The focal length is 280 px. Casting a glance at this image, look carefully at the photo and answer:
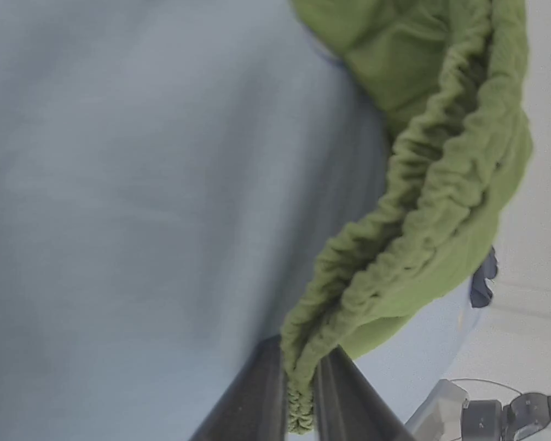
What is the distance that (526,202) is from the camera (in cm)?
64.7

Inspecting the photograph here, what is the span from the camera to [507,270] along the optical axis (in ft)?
2.21

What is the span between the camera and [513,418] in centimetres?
30.9

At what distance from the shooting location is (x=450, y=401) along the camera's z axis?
1.248ft

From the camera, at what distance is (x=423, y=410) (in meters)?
0.35

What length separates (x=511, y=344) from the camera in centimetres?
62.7

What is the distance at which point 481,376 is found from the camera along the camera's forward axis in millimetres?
667

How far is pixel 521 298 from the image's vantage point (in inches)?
25.00

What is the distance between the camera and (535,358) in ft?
1.87
